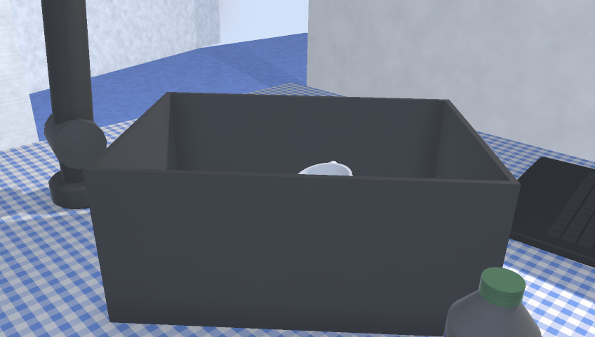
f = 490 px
Question: Please tell me the depth of the surface at (491, 143) as seen from the camera. Answer in mm. Use a full sentence.
Answer: From the viewpoint of this photo, the surface at (491, 143) is 990 mm away.

Question: How much distance separates the camera from the surface at (358, 37) (mm)? Use a full sentence.
Answer: Relative to the camera, the surface at (358, 37) sits at a depth of 1294 mm.

Question: Not the pixel distance, the real one: how far is the surface at (367, 45) from the surface at (491, 143) (mm)? Use a full sentence.
Answer: The actual distance between the surface at (367, 45) and the surface at (491, 143) is close to 449 mm.

Question: Which of the surface at (19, 81) or the surface at (289, 297) is the shorter distance from the camera? Use a full sentence.
Answer: Measured from the camera, the closer of the surface at (19, 81) and the surface at (289, 297) is the surface at (289, 297).

